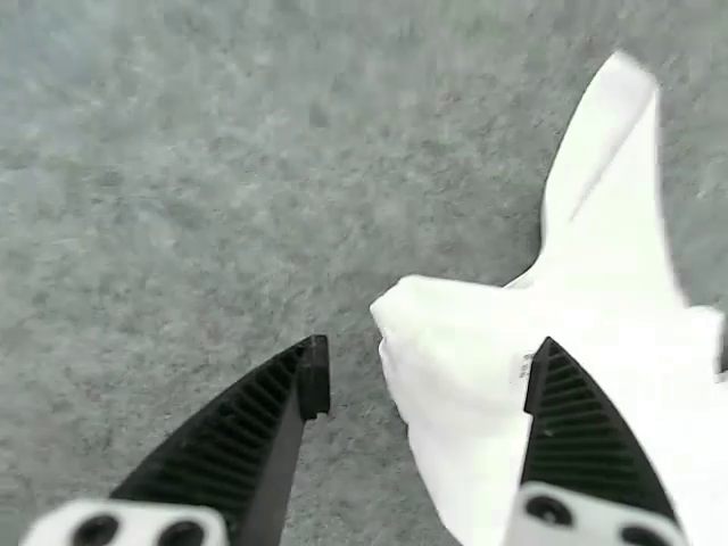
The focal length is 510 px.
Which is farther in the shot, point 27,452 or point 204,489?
point 27,452

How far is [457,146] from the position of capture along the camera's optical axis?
0.213 meters

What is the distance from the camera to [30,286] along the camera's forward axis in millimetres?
175

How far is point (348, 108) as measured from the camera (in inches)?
7.79

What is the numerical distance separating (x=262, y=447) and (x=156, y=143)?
0.406 ft

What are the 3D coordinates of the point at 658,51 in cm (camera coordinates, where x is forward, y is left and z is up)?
(22.3, -12.8, 9.8)

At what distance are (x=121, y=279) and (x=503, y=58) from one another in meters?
0.170

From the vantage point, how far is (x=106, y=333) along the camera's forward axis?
190 mm

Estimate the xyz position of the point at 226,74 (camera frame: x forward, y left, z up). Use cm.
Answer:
(17.7, 4.7, 6.9)

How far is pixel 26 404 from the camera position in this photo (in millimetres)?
188

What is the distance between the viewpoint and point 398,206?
213 mm

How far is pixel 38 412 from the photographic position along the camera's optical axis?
0.624 feet

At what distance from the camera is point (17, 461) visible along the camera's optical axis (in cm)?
19.2

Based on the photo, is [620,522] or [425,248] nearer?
[620,522]

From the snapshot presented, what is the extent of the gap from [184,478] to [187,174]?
0.409ft

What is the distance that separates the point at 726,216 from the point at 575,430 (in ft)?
0.708

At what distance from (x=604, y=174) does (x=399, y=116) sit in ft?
0.315

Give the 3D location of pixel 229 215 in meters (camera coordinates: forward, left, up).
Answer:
(0.194, 0.051, 0.023)

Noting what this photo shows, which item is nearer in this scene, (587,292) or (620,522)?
(620,522)

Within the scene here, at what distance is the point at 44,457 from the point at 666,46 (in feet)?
1.001

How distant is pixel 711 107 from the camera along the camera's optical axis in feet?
0.778
